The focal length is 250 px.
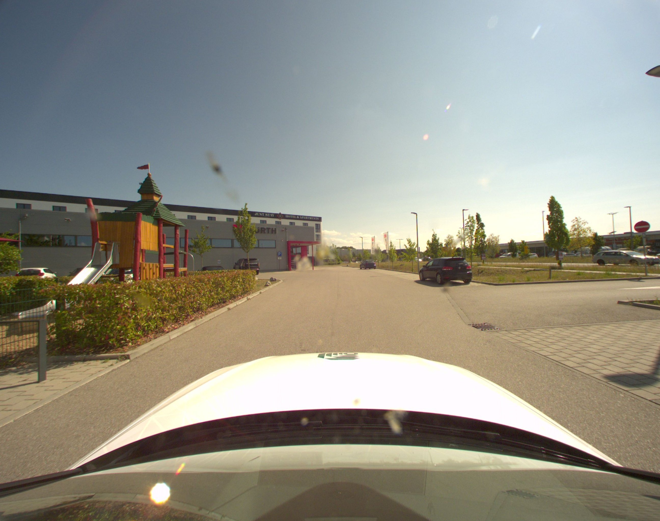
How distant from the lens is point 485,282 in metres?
12.9

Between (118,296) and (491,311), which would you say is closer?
(118,296)

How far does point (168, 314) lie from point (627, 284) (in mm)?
16951

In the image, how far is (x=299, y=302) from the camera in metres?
9.03

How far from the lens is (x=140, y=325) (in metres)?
4.65

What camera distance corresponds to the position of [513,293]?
9.35 metres

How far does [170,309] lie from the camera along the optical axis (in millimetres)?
5516

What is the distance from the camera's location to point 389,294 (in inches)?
411

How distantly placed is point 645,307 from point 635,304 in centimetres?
32

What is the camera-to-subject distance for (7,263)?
877cm

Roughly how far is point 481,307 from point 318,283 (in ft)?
34.2

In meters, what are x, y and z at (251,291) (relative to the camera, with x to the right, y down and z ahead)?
(-3.95, 1.54, 11.75)

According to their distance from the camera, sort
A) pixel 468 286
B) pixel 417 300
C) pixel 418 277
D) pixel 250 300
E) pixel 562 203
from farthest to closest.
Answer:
1. pixel 562 203
2. pixel 418 277
3. pixel 468 286
4. pixel 250 300
5. pixel 417 300

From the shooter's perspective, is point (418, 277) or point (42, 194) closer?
point (418, 277)

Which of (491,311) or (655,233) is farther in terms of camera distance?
(655,233)

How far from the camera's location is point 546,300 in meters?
7.86

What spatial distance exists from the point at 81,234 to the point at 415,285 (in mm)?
31750

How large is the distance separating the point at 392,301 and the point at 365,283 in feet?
21.1

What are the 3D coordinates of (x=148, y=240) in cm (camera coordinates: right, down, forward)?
(-678, -68, 898)

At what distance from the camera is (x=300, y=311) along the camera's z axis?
7317 millimetres

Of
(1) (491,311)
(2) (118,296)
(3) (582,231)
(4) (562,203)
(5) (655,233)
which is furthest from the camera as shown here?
(5) (655,233)

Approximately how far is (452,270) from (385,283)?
369cm

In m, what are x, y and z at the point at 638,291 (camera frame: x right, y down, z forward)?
(10.77, 1.12, 8.75)
